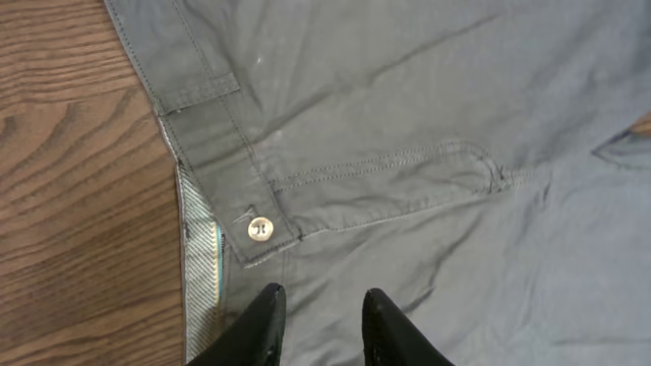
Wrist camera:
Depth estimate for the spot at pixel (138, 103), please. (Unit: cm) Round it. It's roughly 20 centimetres from the lens.
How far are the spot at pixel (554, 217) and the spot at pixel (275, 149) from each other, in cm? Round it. Roughly 25 centimetres.
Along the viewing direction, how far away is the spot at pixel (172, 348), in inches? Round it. Depth: 8 inches.
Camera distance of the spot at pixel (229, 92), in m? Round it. The depth is 0.21 metres.
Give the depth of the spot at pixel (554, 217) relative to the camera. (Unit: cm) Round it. About 29 centimetres.
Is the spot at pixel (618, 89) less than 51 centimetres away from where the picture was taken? yes
